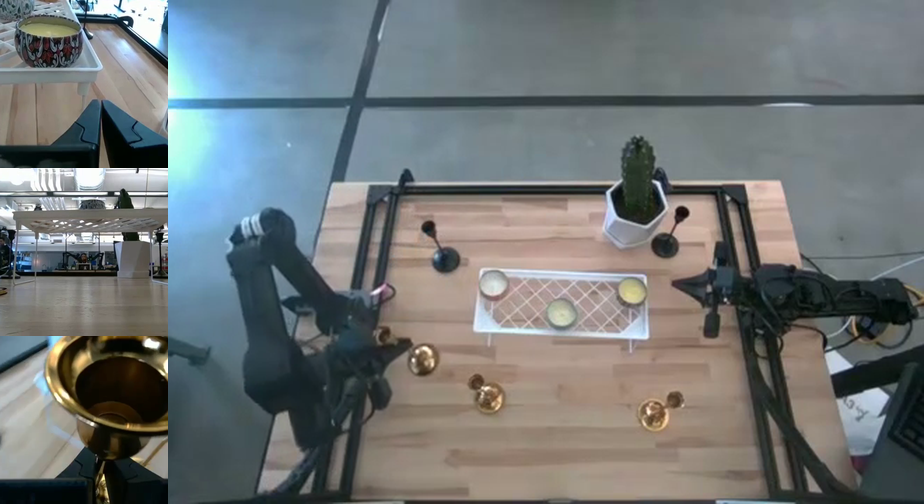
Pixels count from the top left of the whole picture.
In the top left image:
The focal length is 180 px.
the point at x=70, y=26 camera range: 18 centimetres
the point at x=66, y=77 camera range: 15 centimetres
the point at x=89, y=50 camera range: 18 centimetres
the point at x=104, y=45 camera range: 58 centimetres
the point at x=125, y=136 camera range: 7 centimetres
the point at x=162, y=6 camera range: 377 centimetres
